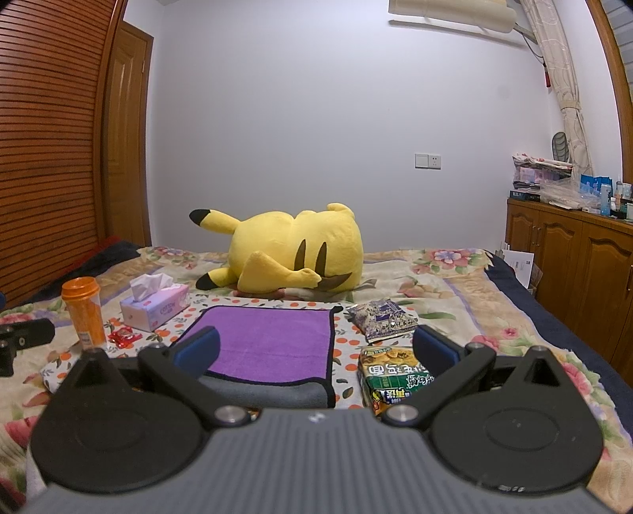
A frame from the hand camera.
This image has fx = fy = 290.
I want to know how far the spot at (276,19) is from the camera. Answer: around 1.51 m
What distance separates the spot at (490,246) from the camera? Answer: around 1.75 m
Need depth of the spot at (363,29) from the camera. Answer: around 1.48 m
Give me the depth of the spot at (359,339). Answer: around 0.54 m
how far apart the spot at (363,29) and the spot at (276,19) Answer: around 0.61 m
